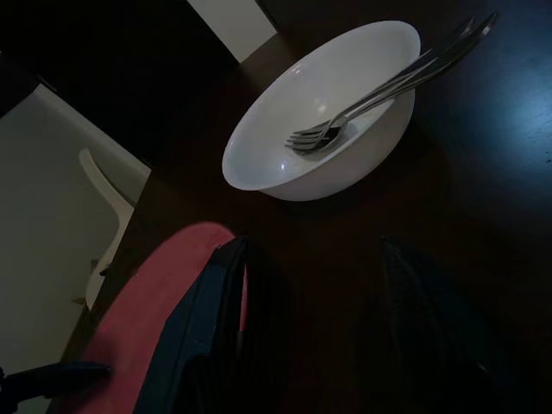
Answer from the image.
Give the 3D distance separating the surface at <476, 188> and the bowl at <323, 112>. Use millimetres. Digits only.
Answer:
142
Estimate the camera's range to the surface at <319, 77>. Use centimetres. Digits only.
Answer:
27.7
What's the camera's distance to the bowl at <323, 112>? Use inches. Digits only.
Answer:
11.0
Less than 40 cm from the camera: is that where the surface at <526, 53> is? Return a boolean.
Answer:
True
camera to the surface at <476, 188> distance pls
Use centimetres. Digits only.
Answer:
17.0
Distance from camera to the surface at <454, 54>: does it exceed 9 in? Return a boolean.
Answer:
False
